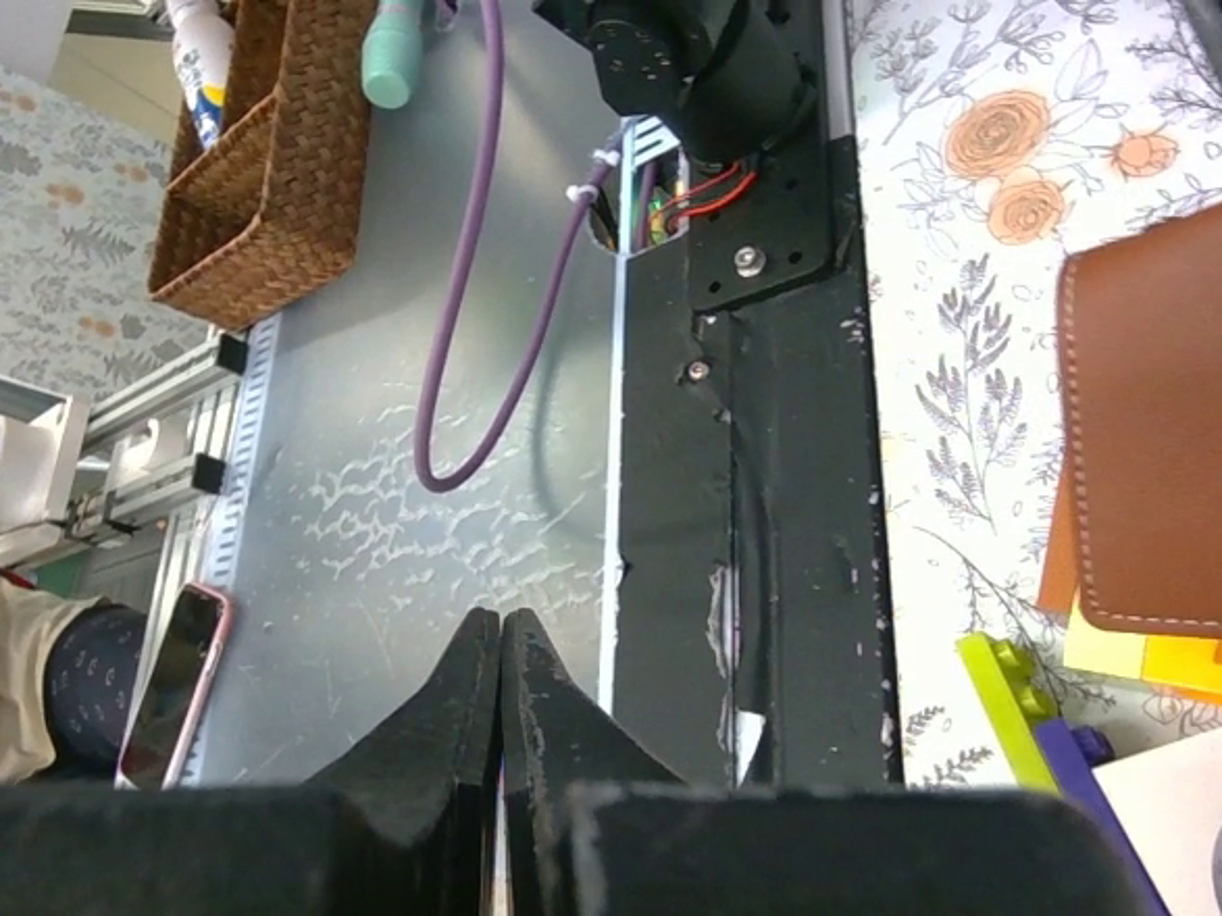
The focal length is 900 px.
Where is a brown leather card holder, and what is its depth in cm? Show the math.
Pixel: (1218, 406)
Edges: (1219, 205), (1219, 635)
Apparent size = 635 - 205 = 430 px
Actual size ≈ 7.5 cm
Distance from the camera = focal length × actual size / apparent size = 900 × 7.5 / 430 = 15.7 cm
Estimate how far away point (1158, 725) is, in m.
0.267
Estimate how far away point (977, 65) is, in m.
0.374
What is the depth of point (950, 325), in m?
0.349
